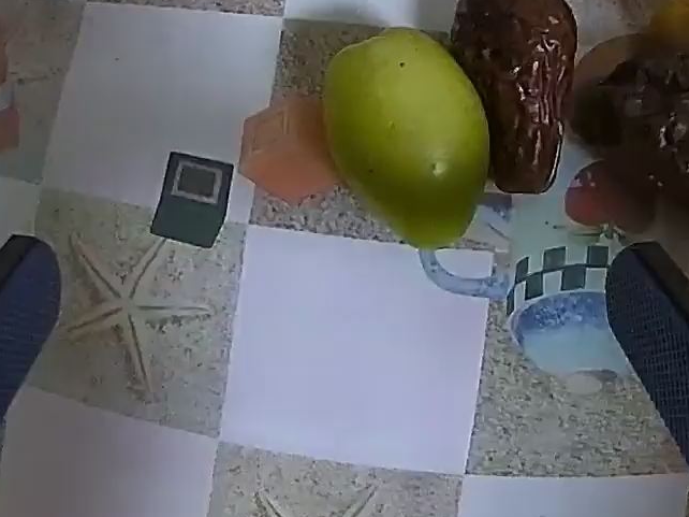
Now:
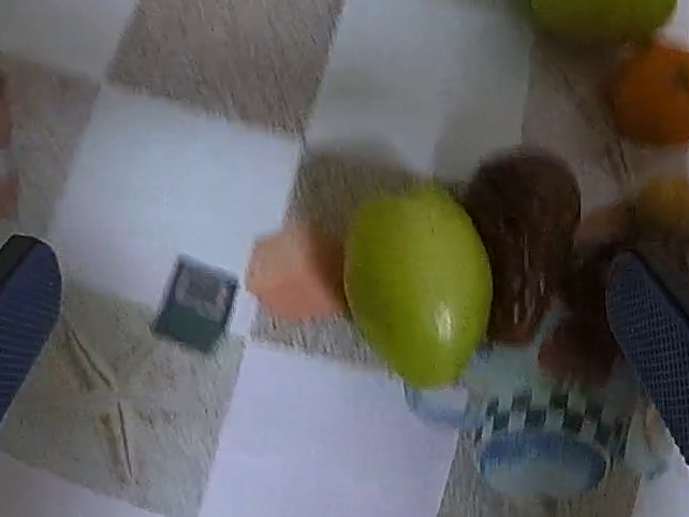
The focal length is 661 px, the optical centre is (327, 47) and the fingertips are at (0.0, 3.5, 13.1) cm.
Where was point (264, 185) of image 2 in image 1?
[249, 67]
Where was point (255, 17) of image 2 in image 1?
out of view
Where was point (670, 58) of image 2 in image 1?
out of view
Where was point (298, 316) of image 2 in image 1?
[298, 195]
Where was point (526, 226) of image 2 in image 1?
[513, 54]
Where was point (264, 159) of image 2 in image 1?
[246, 42]
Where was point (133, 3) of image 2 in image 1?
out of view
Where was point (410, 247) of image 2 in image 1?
[386, 91]
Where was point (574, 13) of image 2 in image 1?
out of view
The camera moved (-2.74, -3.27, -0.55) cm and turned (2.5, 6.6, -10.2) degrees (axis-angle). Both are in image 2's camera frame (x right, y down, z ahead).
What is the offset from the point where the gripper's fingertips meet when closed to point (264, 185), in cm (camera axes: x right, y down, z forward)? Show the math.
Match in image 1: (249, 67)
Lens distortion: small
Without the rotation = (249, 67) rotated by (-2.5, -6.6, 10.2) degrees = (166, 75)
Disparity in y = 75 - 185 = -110 px
Pixels from centre = 75 - 47 = 28 px
Depth = (focal length * move down - pixels from centre * move ahead) / disparity = (661 * (-3.27) - 28 * (-0.55)) / (-110) = (-2161.47 - (-15.4)) / (-110) = -2146.07 / (-110) = 19.5 cm
Right of the camera = (x - centre x) * depth / focal length = (264 - 327) * 19.5 / 661 = -1.9 cm
Down from the camera = (y - centre y) * depth / focal length = (185 - 47) * 19.5 / 661 = 4.1 cm
Offset = (right, down, depth) - fingertips = (-1.9, 4.1, 19.5) - (0.0, 3.5, 13.1) = (-1.9, 0.6, 6.4) cm
Between the fingers? no
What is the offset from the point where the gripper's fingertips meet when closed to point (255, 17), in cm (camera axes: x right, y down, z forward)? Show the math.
Match in image 1: out of view, so can't triangulate
Depth by eye ≈ 21.4 cm
Right of the camera = (x - centre x) * depth / focal length = (255 - 327) * 21.4 / 661 = -2.3 cm
Down from the camera = (y - centre y) * depth / focal length = (17 - 47) * 21.4 / 661 = -1.0 cm
Offset = (right, down, depth) - fingertips = (-2.3, -1.0, 21.4) - (0.0, 3.5, 13.1) = (-2.3, -4.5, 8.3) cm
Between the fingers? no
